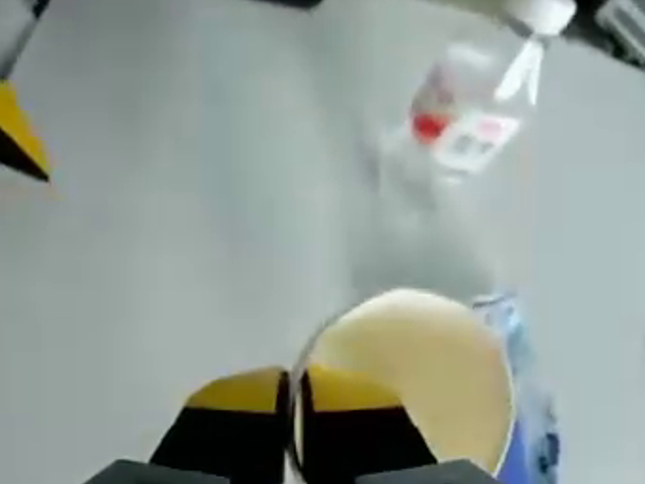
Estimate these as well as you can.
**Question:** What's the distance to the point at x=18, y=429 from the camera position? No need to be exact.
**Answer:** It's 15 cm away.

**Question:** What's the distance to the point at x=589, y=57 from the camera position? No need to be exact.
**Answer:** It's 49 cm away.

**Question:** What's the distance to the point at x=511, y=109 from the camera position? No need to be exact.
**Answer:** It's 18 cm away.

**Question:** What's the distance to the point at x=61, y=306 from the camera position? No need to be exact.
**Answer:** It's 19 cm away.

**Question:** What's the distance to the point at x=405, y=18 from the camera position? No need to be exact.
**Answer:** It's 38 cm away.

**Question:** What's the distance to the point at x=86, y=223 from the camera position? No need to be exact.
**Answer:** It's 21 cm away.

